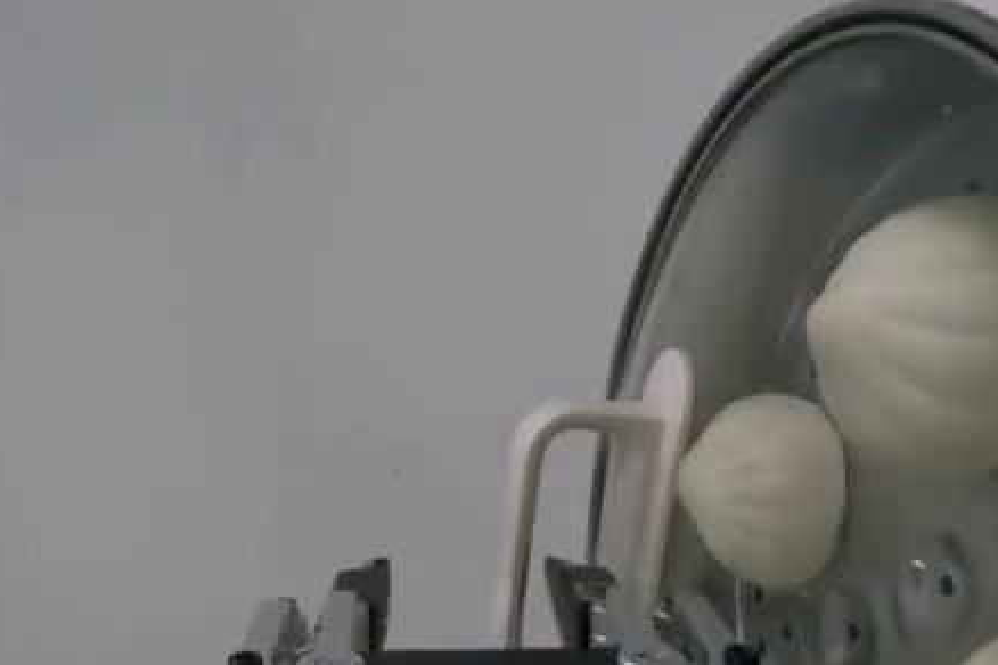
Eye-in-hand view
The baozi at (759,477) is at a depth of 29.1 cm.
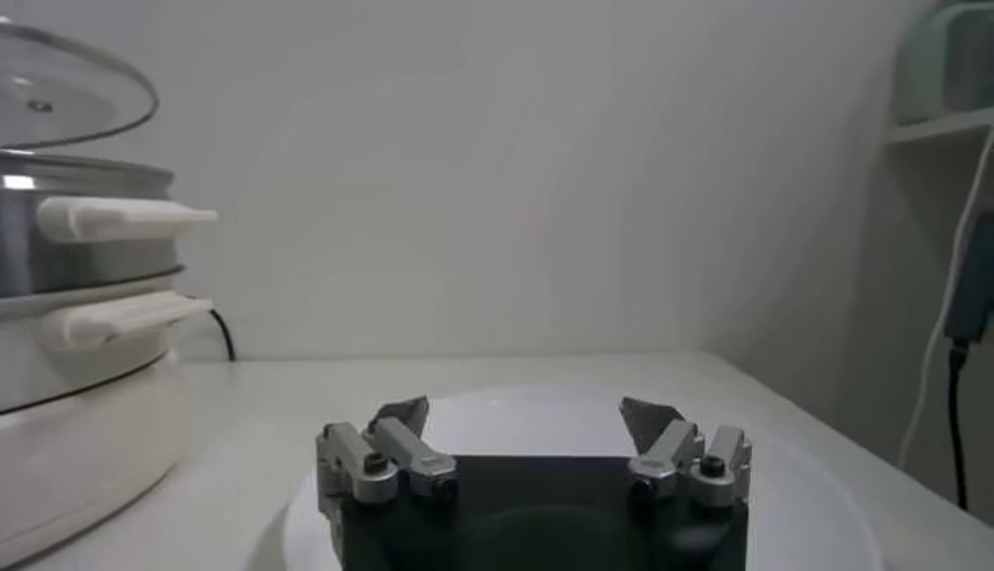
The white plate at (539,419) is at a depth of 45.2 cm.
